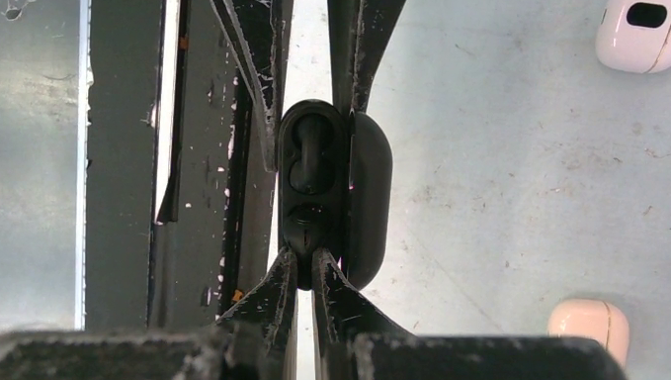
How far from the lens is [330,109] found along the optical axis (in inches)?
5.76

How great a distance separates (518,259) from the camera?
29.3 cm

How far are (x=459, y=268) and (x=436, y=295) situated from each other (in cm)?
2.5

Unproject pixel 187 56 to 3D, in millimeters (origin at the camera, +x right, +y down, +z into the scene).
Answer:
(-108, -97, 306)

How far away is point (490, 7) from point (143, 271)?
0.310m

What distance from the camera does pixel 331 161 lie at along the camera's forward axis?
0.148 meters

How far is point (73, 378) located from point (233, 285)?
1.015 feet

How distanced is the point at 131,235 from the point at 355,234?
0.811 ft

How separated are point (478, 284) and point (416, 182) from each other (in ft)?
0.271

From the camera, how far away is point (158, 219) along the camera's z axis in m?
0.318

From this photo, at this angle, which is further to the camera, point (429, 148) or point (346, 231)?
point (429, 148)

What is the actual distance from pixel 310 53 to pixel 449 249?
6.48 inches

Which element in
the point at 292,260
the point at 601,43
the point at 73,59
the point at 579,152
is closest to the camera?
the point at 292,260

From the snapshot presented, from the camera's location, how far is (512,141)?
28.5 cm

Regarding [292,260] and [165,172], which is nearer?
[292,260]

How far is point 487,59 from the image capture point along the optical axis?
281 mm

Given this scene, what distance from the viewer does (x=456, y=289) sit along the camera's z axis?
30.0cm

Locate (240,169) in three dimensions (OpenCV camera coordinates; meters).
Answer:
(-0.070, -0.015, 0.311)

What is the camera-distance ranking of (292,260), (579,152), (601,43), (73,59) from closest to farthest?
1. (292,260)
2. (601,43)
3. (579,152)
4. (73,59)

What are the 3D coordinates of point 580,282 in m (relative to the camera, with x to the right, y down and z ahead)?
(0.162, 0.061, 0.289)

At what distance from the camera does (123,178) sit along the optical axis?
0.318 metres

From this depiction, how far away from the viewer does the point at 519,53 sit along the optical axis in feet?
0.913
